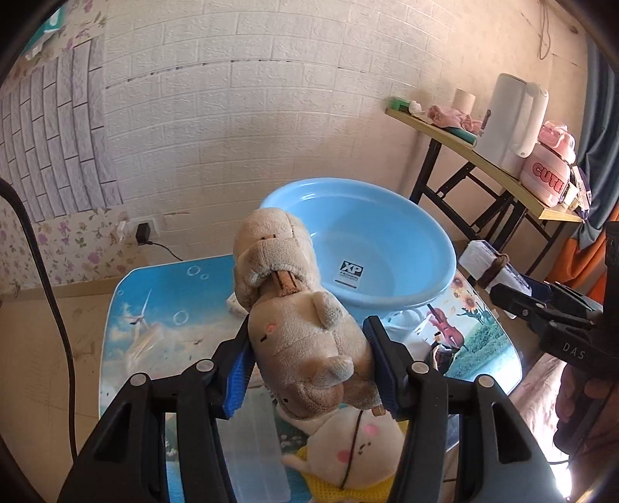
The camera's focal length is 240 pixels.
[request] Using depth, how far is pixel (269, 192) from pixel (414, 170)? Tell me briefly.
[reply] As the crow flies, pixel (269, 192) to pixel (414, 170) is 23 inches.
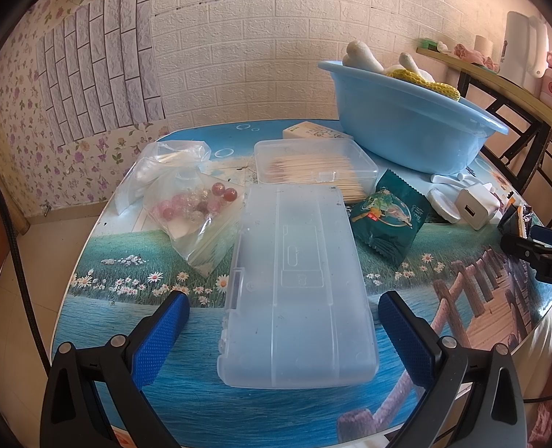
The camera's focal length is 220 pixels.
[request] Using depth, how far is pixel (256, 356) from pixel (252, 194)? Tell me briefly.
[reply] As the crow flies, pixel (256, 356) to pixel (252, 194) is 3 inches.
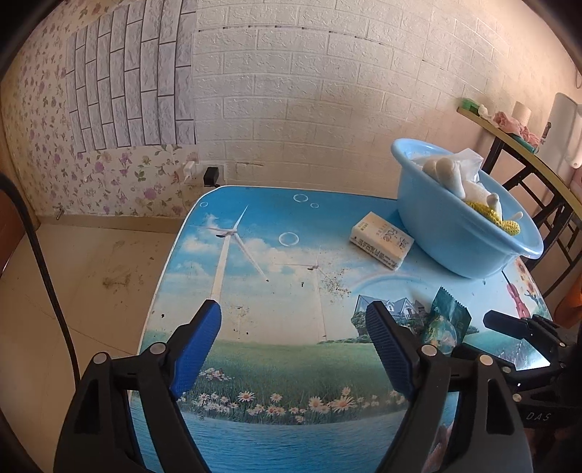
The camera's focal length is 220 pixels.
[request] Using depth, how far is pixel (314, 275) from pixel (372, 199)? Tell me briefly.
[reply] As the crow flies, pixel (314, 275) to pixel (372, 199) is 7 inches.
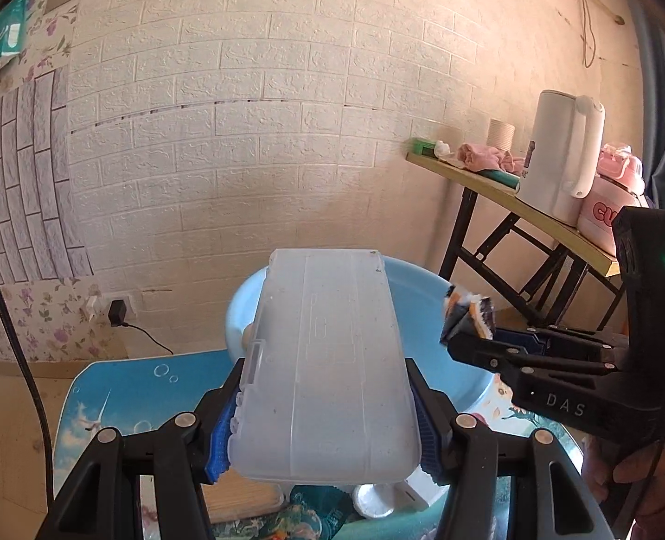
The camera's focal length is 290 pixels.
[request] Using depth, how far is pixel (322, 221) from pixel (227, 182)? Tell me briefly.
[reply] As the crow flies, pixel (322, 221) to pixel (227, 182) is 10 inches.
